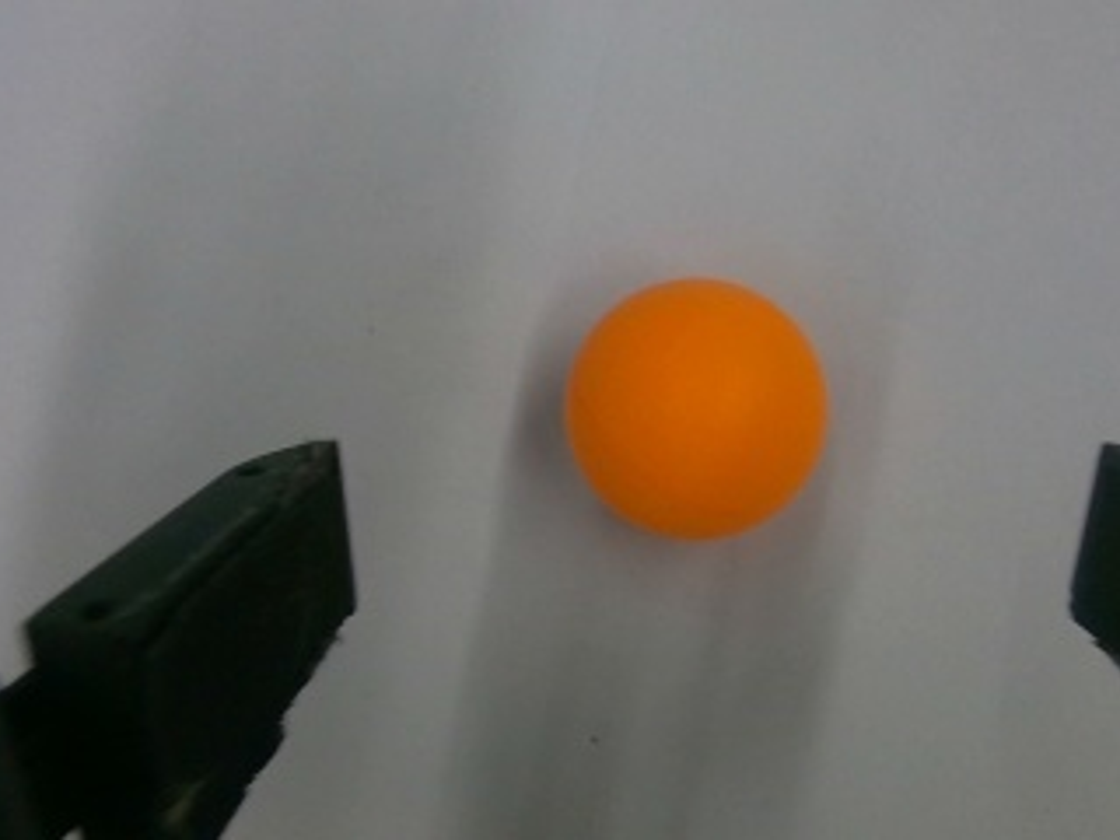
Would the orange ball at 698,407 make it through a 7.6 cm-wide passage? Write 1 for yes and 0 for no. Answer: 1
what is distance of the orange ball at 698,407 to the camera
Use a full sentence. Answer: In camera coordinates, the orange ball at 698,407 has a depth of 10.8 cm.
